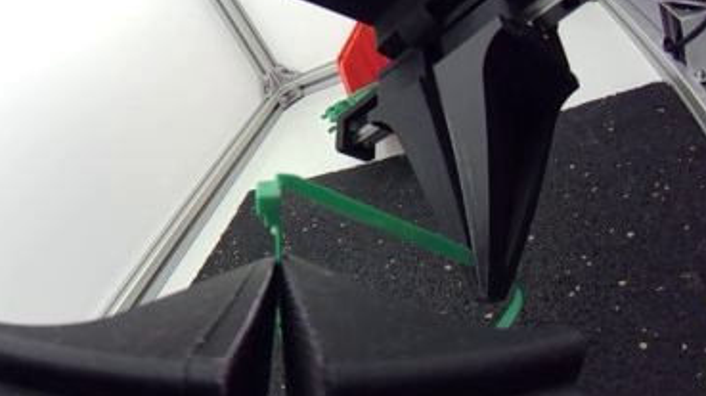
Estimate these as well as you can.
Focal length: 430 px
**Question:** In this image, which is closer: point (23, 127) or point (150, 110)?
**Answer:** point (23, 127)

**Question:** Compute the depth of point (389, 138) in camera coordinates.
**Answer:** 59.4 cm

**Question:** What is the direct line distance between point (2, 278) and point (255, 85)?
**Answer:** 65.9 cm

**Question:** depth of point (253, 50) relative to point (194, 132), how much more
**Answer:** 15.3 cm

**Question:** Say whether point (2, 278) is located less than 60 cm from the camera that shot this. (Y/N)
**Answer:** Y

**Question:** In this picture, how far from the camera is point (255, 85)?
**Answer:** 90.8 cm

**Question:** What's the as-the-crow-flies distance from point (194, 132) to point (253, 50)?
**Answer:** 26.5 cm

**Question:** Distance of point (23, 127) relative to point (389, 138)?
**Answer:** 50.4 cm

